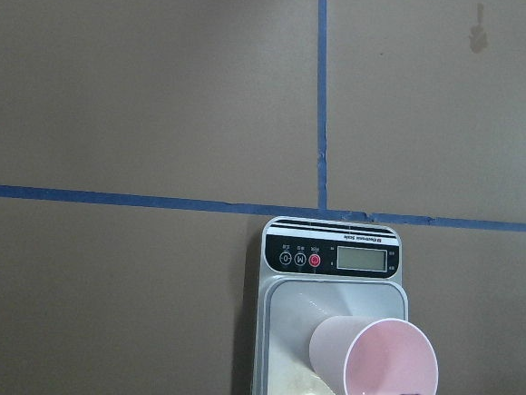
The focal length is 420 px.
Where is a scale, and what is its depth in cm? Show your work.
Pixel: (325, 270)
Opposite edges: (257, 305), (407, 313)
Span in pixels = sqrt((407 - 257)^2 + (313 - 305)^2) = 150 px
True span ≈ 14.6 cm
Distance from the camera = focal length * true span / span in pixels = 420 * 14.6 / 150 = 40.9 cm
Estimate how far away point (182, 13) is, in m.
0.422
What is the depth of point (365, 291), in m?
0.394
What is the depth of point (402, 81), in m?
0.481
